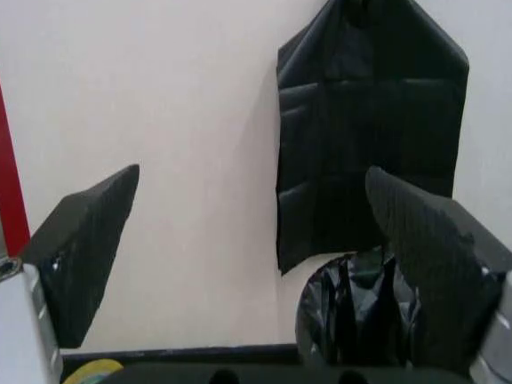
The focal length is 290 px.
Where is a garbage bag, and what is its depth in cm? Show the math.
Position in the image: (373, 76)
Opposite edges: (280, 116), (461, 116)
Size in pixels = 461 - 280 = 181 px
Real size ~ 29.1 cm
Depth = focal length * real size / size in pixels = 290 * 29.1 / 181 = 46.6 cm
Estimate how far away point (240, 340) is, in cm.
60.3
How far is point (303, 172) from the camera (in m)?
0.472
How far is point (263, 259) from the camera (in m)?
0.562
